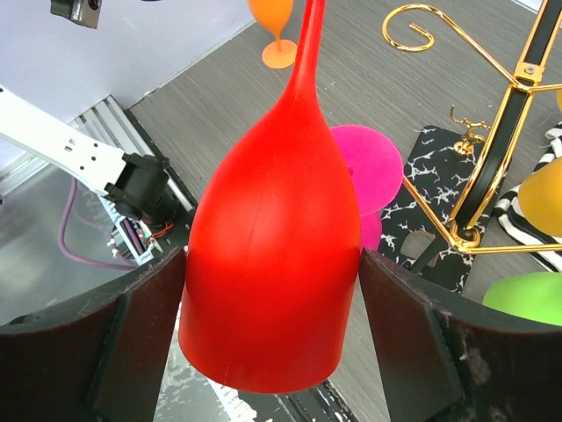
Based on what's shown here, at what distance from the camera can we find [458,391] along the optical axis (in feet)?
0.23

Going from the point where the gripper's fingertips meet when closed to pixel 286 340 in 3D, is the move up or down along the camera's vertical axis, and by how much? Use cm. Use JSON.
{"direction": "down", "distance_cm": 2.8}

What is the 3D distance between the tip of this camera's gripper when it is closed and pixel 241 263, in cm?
2.9

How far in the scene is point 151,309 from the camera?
10.9 cm

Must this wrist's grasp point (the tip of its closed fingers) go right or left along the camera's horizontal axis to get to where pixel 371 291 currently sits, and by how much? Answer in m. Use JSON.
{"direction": "right", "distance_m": 0.038}

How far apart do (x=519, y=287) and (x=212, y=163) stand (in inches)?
19.21

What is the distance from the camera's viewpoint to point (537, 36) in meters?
0.28

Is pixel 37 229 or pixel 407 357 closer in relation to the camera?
pixel 407 357

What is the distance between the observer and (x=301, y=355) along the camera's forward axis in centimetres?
12.9

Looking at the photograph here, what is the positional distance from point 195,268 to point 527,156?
1.957 ft

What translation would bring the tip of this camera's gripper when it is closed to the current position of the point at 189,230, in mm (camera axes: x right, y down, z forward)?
(-143, 8, 426)

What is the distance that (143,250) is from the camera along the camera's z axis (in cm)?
58.2

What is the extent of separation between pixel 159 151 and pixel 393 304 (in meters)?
0.62

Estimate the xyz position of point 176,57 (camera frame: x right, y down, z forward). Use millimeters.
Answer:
(-219, -347, 756)

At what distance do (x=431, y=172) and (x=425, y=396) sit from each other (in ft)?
1.66

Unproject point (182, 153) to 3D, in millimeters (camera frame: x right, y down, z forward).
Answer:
(-176, -115, 644)

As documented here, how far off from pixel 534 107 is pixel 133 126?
722 millimetres

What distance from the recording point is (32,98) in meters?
0.63

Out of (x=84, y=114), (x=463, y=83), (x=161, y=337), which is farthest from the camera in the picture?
(x=84, y=114)

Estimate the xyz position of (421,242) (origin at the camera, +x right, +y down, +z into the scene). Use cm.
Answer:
(21.8, 4.1, 51.4)

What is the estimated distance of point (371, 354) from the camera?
0.47 m

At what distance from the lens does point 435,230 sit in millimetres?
499

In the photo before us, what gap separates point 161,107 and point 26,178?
303 mm

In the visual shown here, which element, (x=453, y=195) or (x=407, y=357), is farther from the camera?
(x=453, y=195)

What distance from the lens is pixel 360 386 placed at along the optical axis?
46.0 centimetres

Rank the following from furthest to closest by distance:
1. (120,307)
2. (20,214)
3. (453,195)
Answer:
1. (20,214)
2. (453,195)
3. (120,307)

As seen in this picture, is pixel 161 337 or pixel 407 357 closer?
pixel 407 357
